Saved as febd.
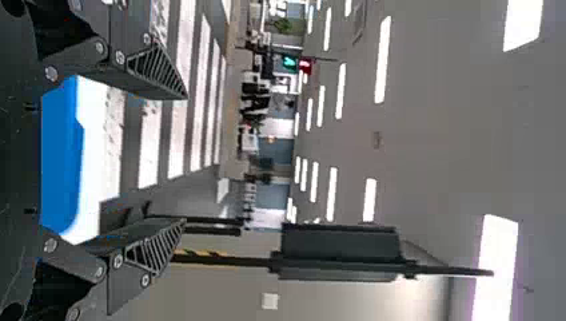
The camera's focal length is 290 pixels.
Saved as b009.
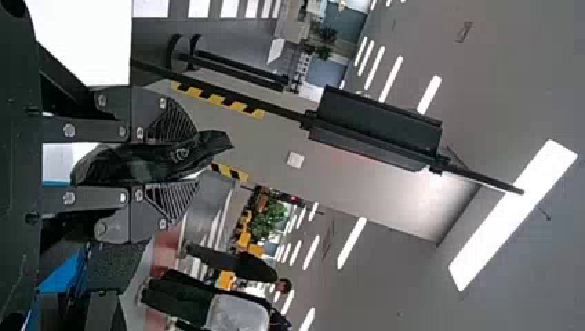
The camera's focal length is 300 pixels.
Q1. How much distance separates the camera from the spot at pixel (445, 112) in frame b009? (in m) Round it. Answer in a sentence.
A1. The spot at pixel (445, 112) in frame b009 sits about 3.5 m away.

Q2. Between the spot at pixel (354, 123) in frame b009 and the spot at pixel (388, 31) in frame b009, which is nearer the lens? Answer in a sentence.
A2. It looks like the spot at pixel (354, 123) in frame b009 is nearer.

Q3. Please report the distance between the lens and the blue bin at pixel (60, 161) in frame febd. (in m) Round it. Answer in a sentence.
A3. That's 0.3 m.

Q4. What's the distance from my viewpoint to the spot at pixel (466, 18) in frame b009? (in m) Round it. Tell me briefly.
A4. Estimated at 3.7 m.

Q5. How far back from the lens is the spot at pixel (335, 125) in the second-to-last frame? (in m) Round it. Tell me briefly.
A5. 6.6 m.

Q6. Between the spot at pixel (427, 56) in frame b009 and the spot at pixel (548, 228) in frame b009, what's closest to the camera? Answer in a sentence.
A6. That would be the spot at pixel (548, 228) in frame b009.

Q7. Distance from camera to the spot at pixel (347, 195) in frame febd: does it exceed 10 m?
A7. no

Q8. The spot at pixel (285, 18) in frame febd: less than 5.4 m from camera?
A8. no

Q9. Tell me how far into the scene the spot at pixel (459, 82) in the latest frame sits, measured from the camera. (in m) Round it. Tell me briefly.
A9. 3.3 m, roughly.

